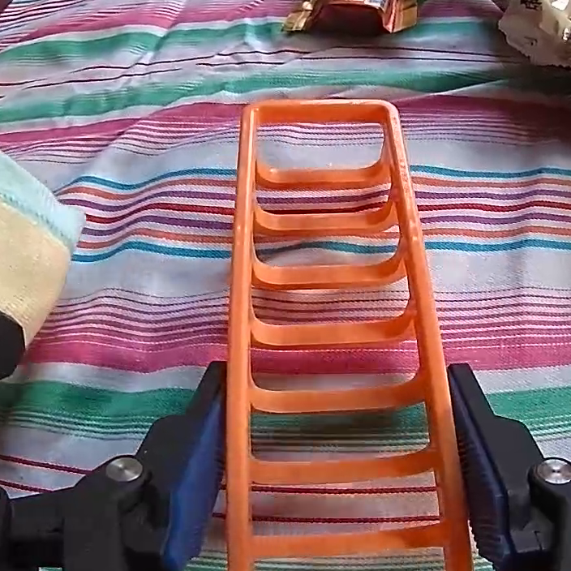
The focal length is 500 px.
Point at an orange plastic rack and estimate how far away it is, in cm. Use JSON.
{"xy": [449, 532], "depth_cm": 8.5}
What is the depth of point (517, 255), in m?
0.149
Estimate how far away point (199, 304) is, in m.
0.142
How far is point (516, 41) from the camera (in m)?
0.181
